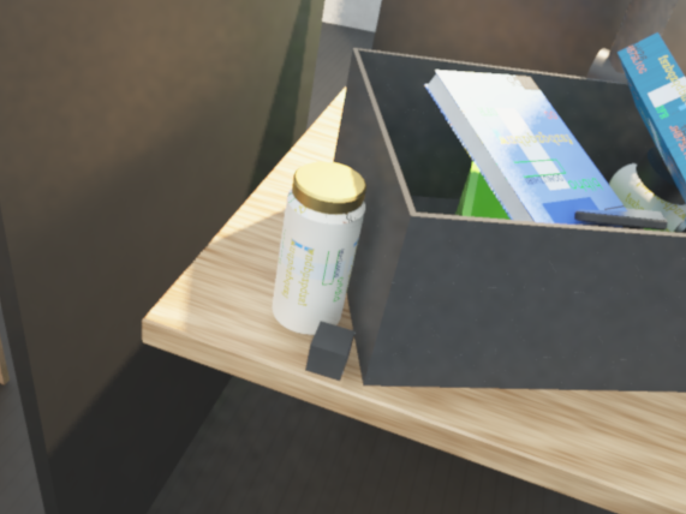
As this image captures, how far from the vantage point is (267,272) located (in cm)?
61.9

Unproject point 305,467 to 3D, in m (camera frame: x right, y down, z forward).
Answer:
(-0.071, 0.402, 1.220)

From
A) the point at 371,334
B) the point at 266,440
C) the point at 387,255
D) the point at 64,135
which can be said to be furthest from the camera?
the point at 266,440

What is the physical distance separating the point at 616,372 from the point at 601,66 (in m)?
0.532

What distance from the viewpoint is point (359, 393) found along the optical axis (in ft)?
1.701

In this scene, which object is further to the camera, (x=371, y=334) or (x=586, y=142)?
(x=586, y=142)

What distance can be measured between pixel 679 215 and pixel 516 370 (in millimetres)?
254

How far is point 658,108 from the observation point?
0.578 m

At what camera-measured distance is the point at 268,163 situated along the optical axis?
44.90 inches

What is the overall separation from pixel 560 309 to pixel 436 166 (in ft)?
0.985

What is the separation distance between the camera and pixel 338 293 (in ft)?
1.761

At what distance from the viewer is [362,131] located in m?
0.588

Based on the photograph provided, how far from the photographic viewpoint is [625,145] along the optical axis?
763 mm

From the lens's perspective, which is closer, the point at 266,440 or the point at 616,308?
the point at 616,308

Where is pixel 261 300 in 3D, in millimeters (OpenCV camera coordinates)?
(-75, 40, 586)

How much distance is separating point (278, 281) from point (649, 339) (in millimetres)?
313

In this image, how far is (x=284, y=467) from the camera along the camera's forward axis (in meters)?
1.212
